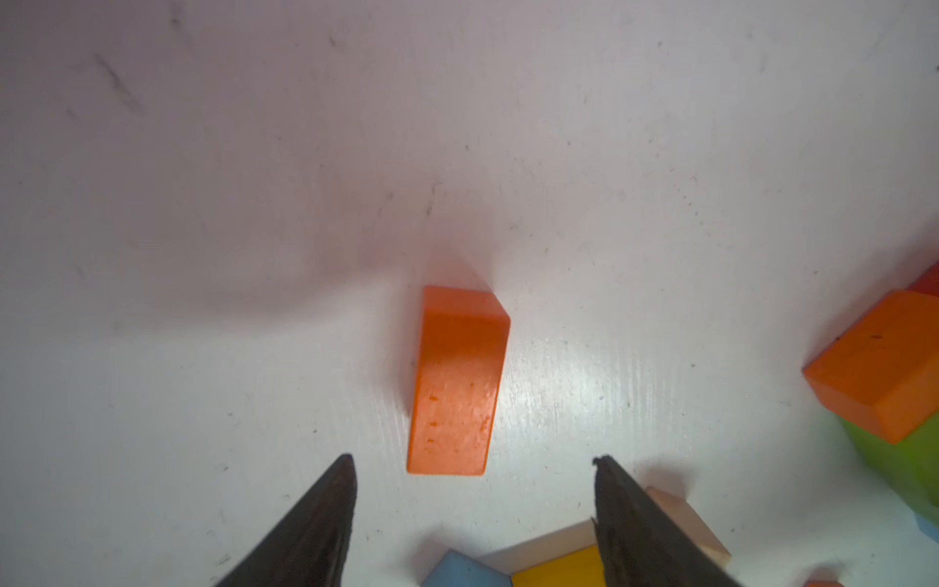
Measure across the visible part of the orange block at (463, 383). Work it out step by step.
True size ≈ 2.9 cm
Edges: (417, 379), (498, 386)
Apparent size = √((498 − 417)² + (386 − 379)²) = 81 px
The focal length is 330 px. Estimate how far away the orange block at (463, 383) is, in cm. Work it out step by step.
Distance from the camera = focal length × true size ÷ apparent size = 330 × 2.9 ÷ 81 = 11.8 cm
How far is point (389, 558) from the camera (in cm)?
16.6
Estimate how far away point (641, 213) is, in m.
0.135
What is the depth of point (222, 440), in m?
0.137
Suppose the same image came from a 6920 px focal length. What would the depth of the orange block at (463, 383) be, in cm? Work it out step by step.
Distance from the camera = focal length × true size ÷ apparent size = 6920 × 2.9 ÷ 81 = 247.8 cm
